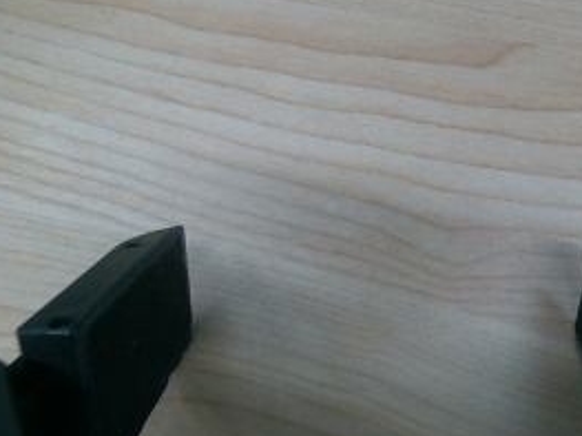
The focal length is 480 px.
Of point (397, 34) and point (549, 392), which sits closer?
point (549, 392)

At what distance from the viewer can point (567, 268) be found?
104mm

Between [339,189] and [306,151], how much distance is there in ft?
0.046

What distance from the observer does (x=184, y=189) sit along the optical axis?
12.3 centimetres

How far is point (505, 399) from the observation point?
0.093m

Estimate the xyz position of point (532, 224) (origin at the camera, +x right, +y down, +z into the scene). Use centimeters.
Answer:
(5.8, 0.2, 11.0)

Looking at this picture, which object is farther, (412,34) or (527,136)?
(412,34)

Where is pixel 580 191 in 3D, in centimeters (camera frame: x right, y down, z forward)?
(7.2, -0.7, 11.3)

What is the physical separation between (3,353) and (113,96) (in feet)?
0.235

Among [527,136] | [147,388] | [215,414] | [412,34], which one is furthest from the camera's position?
[412,34]

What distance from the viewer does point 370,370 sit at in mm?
98

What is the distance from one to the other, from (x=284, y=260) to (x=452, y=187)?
0.148 ft

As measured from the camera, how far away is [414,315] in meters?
0.102

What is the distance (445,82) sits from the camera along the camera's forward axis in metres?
0.132

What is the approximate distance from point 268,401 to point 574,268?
7.4cm

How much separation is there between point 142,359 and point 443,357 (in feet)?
0.195

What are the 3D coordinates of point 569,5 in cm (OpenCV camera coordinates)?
(8.6, -6.6, 14.3)

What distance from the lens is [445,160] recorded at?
0.394 feet

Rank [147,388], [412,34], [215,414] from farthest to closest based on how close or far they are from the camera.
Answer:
[412,34] > [215,414] > [147,388]

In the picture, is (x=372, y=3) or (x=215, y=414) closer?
(x=215, y=414)

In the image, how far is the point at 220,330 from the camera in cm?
10.5

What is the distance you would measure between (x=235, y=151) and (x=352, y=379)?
0.064 meters

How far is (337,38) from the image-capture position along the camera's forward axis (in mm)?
143
